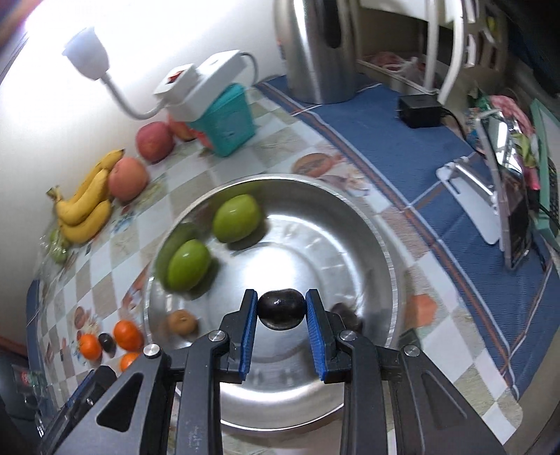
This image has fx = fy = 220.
Please estimate how far the spot at (306, 141) lies from the dark plum at (281, 309). Answer in cm. Answer in JSON. -> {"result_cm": 22.3}
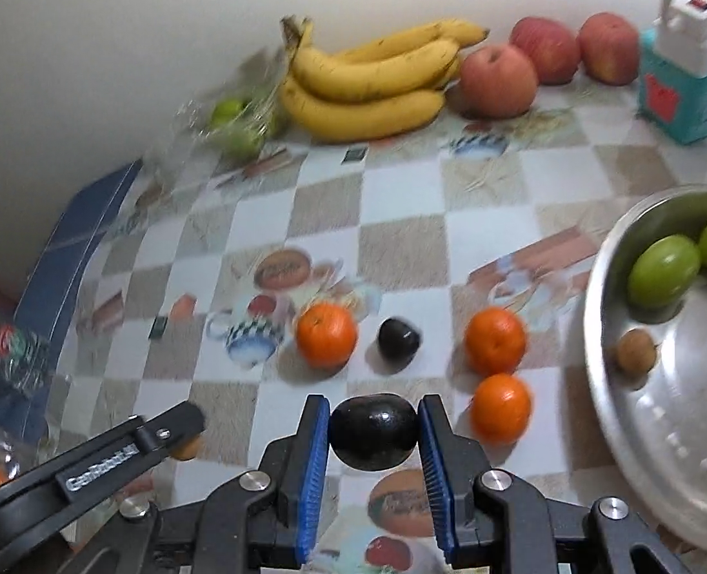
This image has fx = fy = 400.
Please estimate how far the dark plum at (373, 432) lies from the spot at (638, 380). Answer in cm. Answer in JSON. -> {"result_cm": 17.0}
